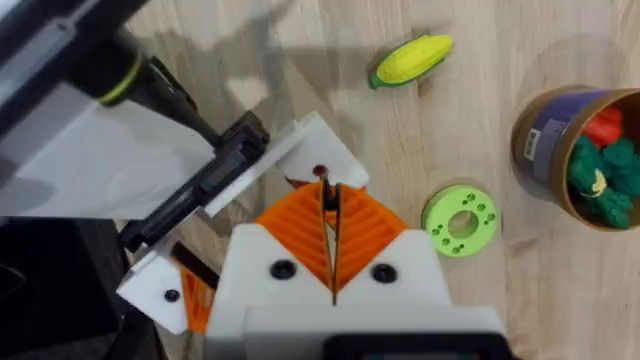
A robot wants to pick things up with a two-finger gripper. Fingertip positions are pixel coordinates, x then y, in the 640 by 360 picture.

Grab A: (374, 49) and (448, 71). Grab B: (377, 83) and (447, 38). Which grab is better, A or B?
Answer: A

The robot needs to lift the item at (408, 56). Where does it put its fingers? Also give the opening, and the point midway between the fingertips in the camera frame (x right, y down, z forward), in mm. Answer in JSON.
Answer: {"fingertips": [[395, 35], [417, 86]], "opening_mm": 57, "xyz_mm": [86, -118, 382]}

